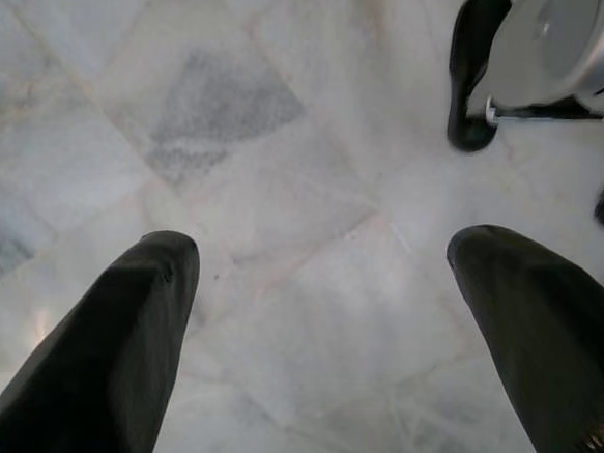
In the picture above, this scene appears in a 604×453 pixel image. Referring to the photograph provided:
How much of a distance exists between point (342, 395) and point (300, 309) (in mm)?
170

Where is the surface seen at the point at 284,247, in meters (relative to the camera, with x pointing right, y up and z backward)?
(-0.027, -0.033, -0.658)

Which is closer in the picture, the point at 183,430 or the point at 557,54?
the point at 557,54

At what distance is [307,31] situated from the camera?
0.56 meters

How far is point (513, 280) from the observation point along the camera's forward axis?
77 mm

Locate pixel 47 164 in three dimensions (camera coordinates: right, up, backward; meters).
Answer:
(-0.409, 0.100, -0.675)

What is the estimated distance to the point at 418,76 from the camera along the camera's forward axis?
555 mm

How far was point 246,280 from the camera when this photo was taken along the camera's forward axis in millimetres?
686

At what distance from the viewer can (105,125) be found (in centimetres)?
64.3

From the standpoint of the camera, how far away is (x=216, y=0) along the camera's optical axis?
56.2 centimetres

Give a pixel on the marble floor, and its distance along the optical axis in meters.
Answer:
(228, 109), 0.601 meters

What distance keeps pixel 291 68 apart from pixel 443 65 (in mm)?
201

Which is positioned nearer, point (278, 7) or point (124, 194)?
point (278, 7)

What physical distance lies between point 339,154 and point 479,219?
0.721ft

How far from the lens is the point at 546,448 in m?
0.07

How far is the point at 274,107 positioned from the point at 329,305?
317mm

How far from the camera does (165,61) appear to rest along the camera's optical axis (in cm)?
59.3

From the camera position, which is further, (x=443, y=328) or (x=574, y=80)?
(x=443, y=328)
